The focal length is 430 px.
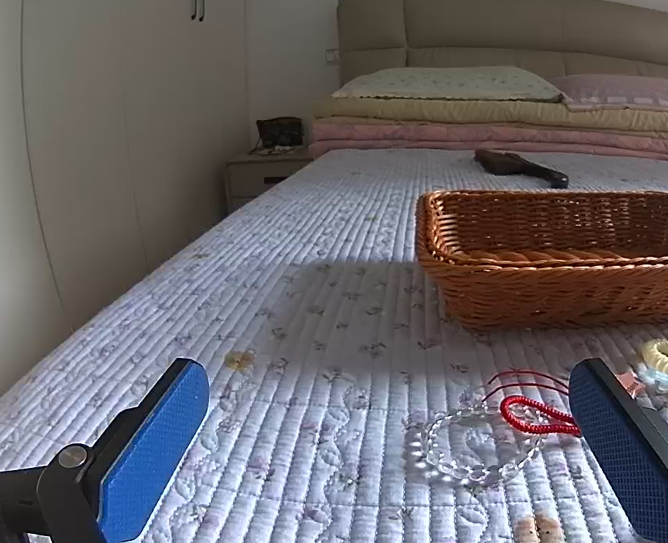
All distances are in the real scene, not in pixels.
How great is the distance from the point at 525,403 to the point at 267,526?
14.5 centimetres

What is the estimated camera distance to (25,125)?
822 millimetres

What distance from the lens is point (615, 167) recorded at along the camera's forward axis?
86.2cm

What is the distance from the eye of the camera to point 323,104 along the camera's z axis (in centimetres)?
123.0

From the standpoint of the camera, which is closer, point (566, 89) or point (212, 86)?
point (566, 89)

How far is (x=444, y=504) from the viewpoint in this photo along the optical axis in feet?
0.54

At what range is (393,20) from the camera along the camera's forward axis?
5.205 ft

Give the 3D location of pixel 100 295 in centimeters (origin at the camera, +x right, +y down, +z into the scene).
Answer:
(-70.2, 8.4, 116.6)

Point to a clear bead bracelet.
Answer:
[475, 445]

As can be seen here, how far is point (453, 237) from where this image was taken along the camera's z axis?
40.4cm

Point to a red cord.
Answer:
(532, 415)

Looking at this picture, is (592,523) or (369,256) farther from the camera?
(369,256)

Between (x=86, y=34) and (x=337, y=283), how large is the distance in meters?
1.13

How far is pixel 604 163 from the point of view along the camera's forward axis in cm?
91.1

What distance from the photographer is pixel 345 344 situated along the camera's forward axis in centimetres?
29.0

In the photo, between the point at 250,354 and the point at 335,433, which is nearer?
the point at 335,433

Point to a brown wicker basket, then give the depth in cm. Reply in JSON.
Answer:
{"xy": [591, 266], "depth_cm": 22.9}

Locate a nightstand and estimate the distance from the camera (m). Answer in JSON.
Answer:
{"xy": [260, 172], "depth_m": 1.775}

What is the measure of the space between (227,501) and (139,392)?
109mm

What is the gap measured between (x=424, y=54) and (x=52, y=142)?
141.6 cm

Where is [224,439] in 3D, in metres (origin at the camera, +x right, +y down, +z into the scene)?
(-0.060, 0.089, 0.214)
